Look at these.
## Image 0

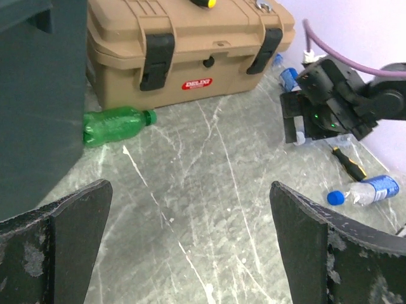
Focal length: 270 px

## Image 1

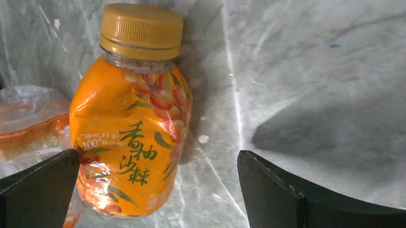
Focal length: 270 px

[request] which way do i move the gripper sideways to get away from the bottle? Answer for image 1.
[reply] right
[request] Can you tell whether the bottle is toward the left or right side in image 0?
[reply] left
